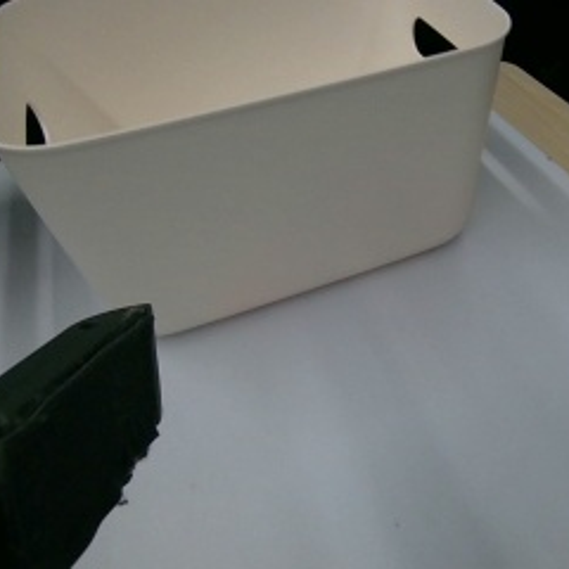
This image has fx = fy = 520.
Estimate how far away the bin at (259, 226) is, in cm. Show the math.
Actual size ~ 23.9 cm
Edges: (8, 167), (477, 167)
Apparent size = 477 - 8 = 469 px
Distance = focal length * actual size / apparent size = 520 * 23.9 / 469 = 26.5 cm
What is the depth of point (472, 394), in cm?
29.3
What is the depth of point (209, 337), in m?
0.323
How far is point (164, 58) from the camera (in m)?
0.361
